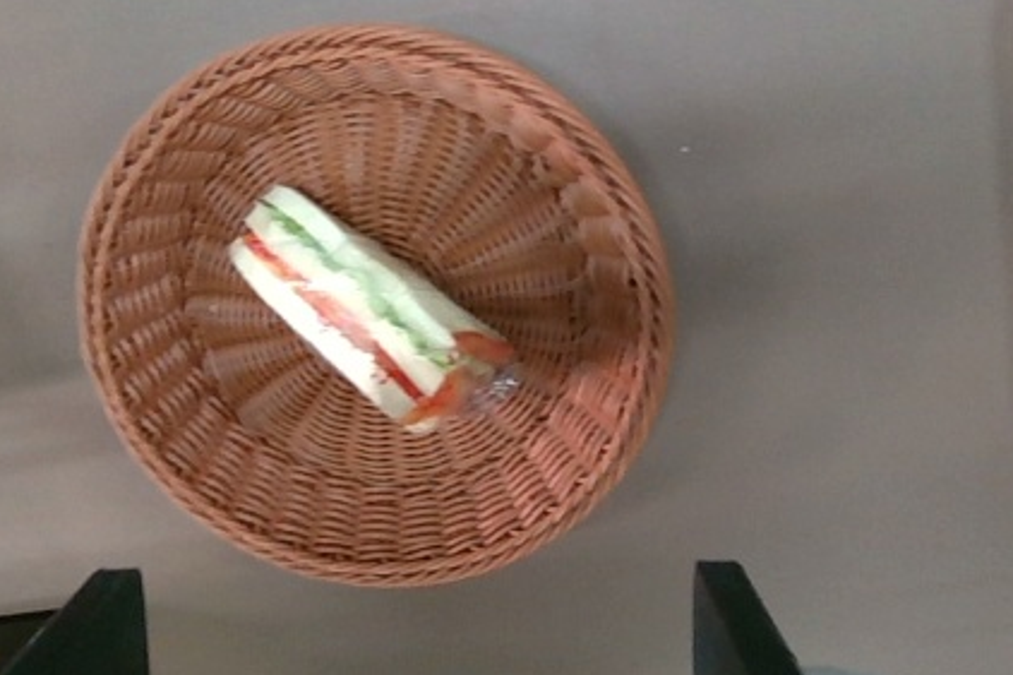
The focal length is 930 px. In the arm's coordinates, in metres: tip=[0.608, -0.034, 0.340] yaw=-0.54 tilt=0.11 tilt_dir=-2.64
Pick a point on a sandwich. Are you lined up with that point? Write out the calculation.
Sandwich: pixel (375, 306)
Spot straight below the gripper: (489, 174)
Error right in the image: about -0.053 m
Error up in the image: about -0.054 m
Image right, in the arm's axes = (cos(yaw), sin(yaw)) = (cos(-0.54), sin(-0.54)) = (0.858, -0.514)
Image up, in the arm's axes = (-sin(yaw), cos(yaw)) = (0.514, 0.858)
Move = error right * image right + error up * image up = -0.053 * (0.858, -0.514) + (-0.054) * (0.514, 0.858) = (-0.073, -0.019) m
Goal = tip + move = (0.608, -0.034) + (-0.073, -0.019) = (0.535, -0.053) m
Length of the move = sqrt((-0.073)^2 + (-0.019)^2) = 0.075 m
Lined up (within 0.02 m)? 0.075 >= 0.02, so no
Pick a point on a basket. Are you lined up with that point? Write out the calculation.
Basket: pixel (188, 368)
Spot straight below the gripper: (489, 174)
Error right in the image: about -0.164 m
Error up in the image: about -0.105 m
Image right, in the arm's axes = (cos(yaw), sin(yaw)) = (cos(-0.54), sin(-0.54)) = (0.858, -0.514)
Image up, in the arm's axes = (-sin(yaw), cos(yaw)) = (0.514, 0.858)
Move = error right * image right + error up * image up = -0.164 * (0.858, -0.514) + (-0.105) * (0.514, 0.858) = (-0.195, -0.006) m
Goal = tip + move = (0.608, -0.034) + (-0.195, -0.006) = (0.413, -0.040) m
Length of the move = sqrt((-0.195)^2 + (-0.006)^2) = 0.195 m
Lined up (within 0.02 m)? 0.195 >= 0.02, so no
